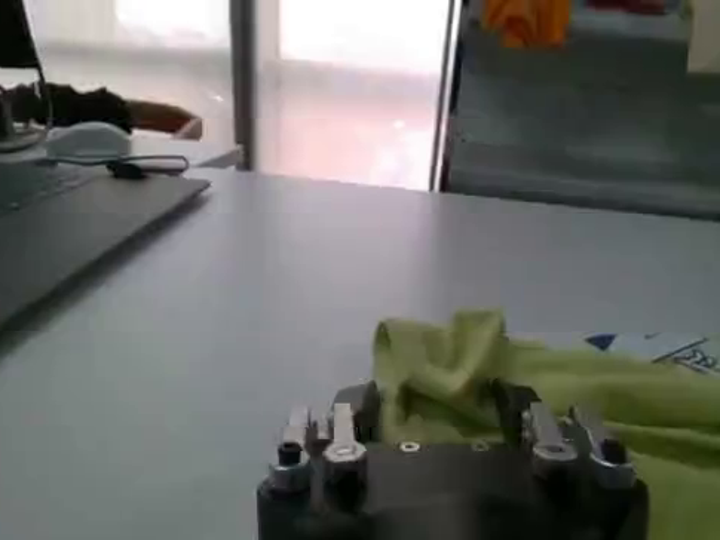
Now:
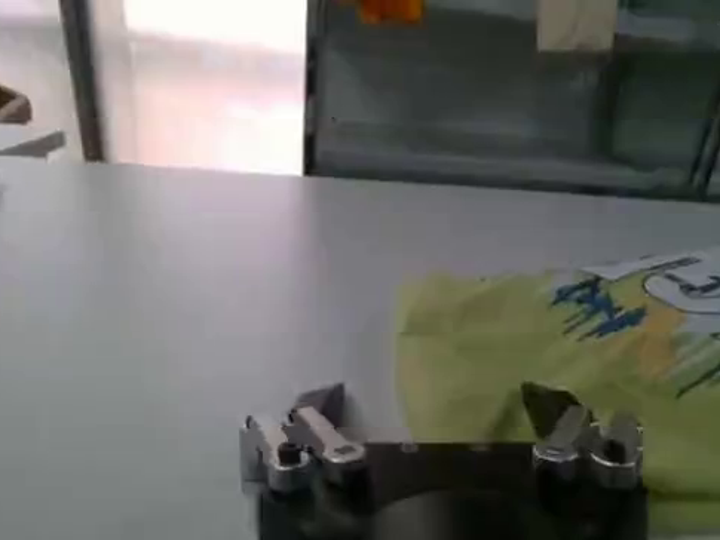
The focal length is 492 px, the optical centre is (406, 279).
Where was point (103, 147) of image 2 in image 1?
[252, 161]
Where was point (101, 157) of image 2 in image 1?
[251, 171]
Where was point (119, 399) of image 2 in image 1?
[350, 382]
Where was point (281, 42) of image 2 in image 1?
[418, 67]
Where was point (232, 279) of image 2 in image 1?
[416, 286]
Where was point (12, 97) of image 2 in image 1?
[189, 117]
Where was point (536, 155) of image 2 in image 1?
[677, 181]
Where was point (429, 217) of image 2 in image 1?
[586, 240]
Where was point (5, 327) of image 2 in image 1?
[245, 311]
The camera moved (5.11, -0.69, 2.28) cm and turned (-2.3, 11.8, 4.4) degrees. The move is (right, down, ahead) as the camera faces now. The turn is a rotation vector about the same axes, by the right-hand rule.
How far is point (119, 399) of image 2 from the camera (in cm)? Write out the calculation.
In image 1: (350, 382)
Lens distortion: small
Corrected for the turn = (350, 382) rotated by (2.3, -11.8, -4.4) degrees = (252, 374)
Parallax in x = 252 - 119 = 133 px
Pixels from centre = 252 - 406 = -154 px
Depth = (focal length * move right - pixels from centre * move ahead) / parallax = (492 * 5.11 - (-154) * 2.28) / 133 = (2514.12 - (-351.12)) / 133 = 2865.24 / 133 = 21.5 cm
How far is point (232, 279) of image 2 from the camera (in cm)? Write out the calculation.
In image 1: (416, 286)
Lens distortion: small
Corrected for the turn = (416, 286) rotated by (2.3, -11.8, -4.4) degrees = (313, 269)
Parallax in x = 313 - 232 = 81 px
Pixels from centre = 313 - 406 = -93 px
Depth = (focal length * move right - pixels from centre * move ahead) / parallax = (492 * 5.11 - (-93) * 2.28) / 81 = (2514.12 - (-212.04)) / 81 = 2726.16 / 81 = 33.7 cm
